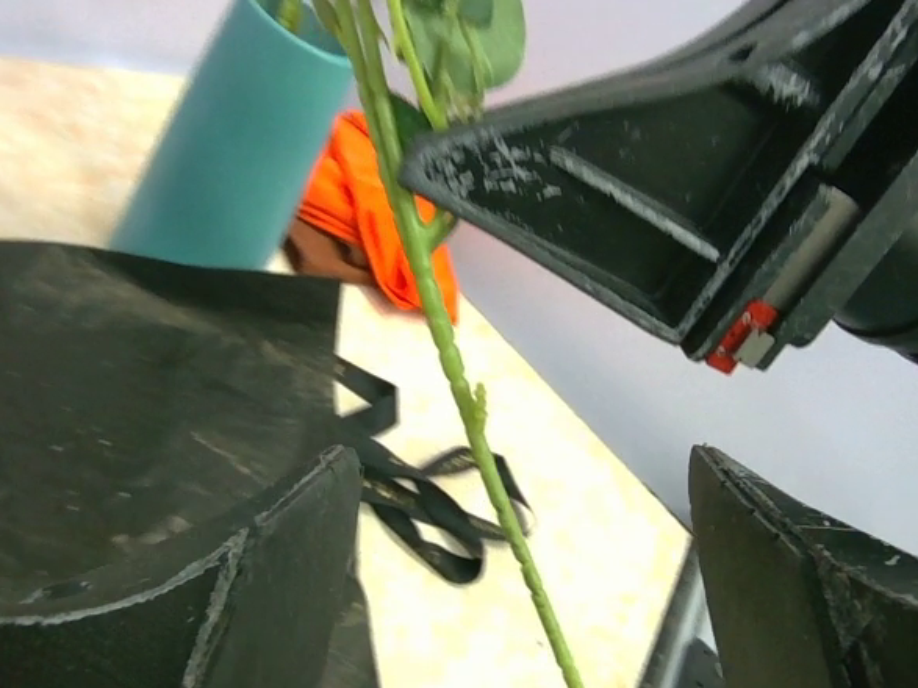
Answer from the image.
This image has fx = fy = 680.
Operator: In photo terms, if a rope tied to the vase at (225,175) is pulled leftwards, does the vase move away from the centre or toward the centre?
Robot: away from the centre
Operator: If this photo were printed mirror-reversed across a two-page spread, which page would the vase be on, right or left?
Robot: right
